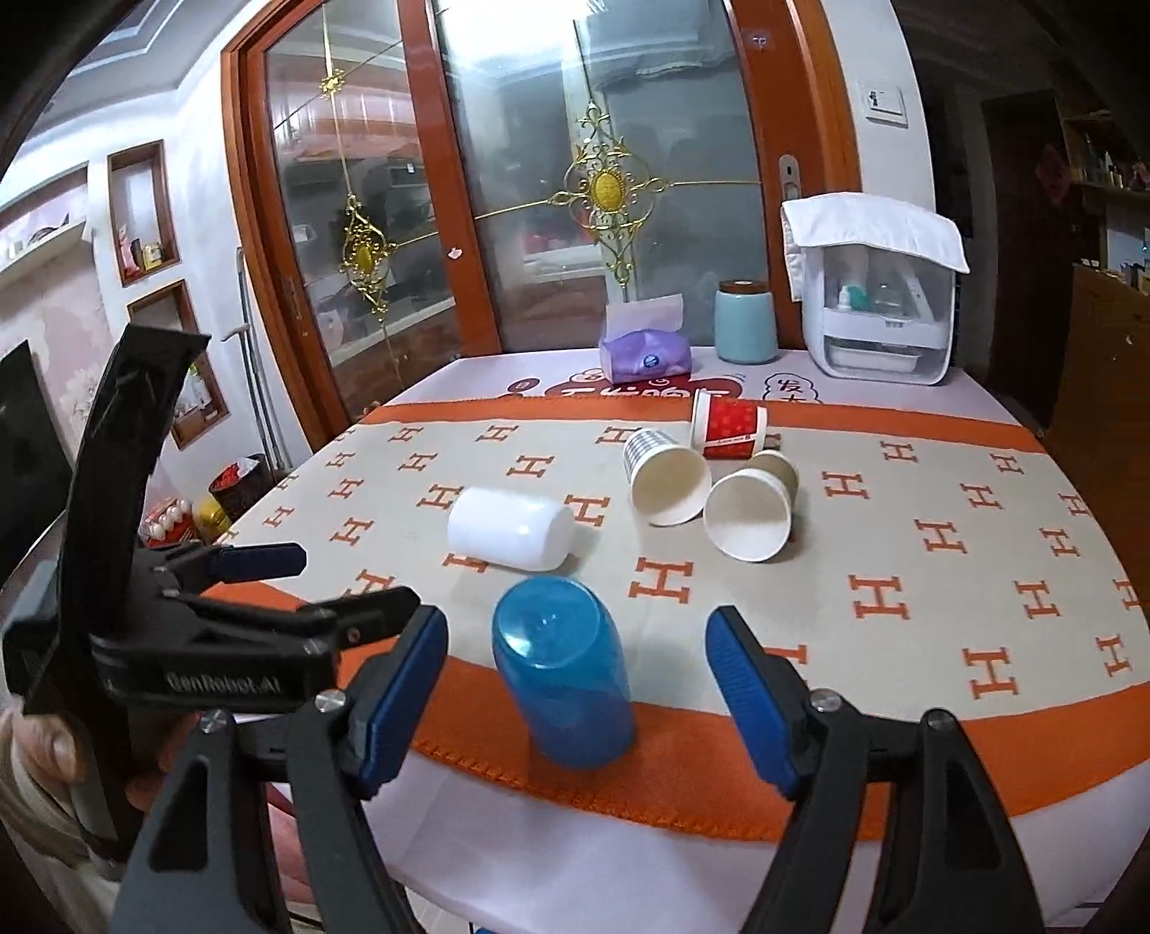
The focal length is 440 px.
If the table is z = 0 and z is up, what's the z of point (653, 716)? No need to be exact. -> Its height is 0 cm.
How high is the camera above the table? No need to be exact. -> It's 25 cm up.
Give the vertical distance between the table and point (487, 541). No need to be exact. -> Its height is 4 cm.
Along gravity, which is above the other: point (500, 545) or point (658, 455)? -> Point (658, 455) is higher.
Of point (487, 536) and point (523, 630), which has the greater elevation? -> It's point (523, 630).
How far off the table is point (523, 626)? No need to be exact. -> It's 10 cm up.
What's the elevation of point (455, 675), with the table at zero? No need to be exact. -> It's 0 cm up.
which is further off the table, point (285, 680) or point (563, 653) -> Point (285, 680) is higher.
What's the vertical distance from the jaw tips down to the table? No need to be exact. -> I'd estimate 15 cm.
